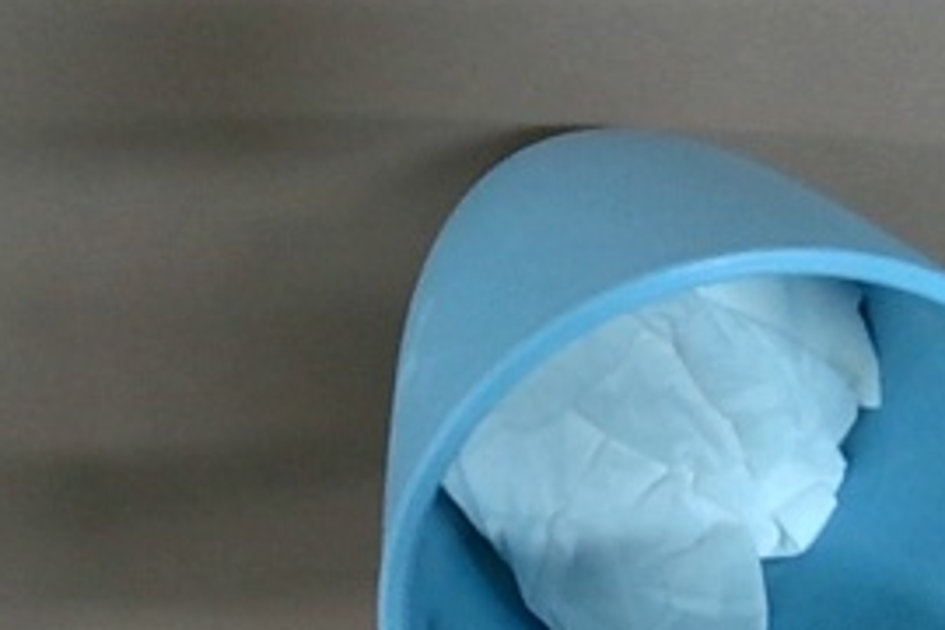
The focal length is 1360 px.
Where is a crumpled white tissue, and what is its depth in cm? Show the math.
Location: (666, 467)
Edges: (529, 604), (876, 361)
Apparent size = sqrt((876 - 529)**2 + (604 - 361)**2) = 424 px
True size ~ 6.1 cm
Distance from the camera = focal length * true size / apparent size = 1360 * 6.1 / 424 = 19.6 cm
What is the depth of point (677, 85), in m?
0.23
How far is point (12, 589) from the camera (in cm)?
25.5
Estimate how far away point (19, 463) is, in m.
0.25
